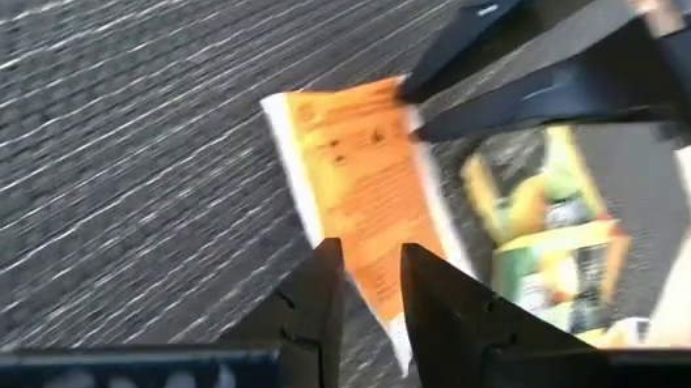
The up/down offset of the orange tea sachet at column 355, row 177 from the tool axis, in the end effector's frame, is 1.2 cm up.
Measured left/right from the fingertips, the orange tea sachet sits 0.5 cm left.
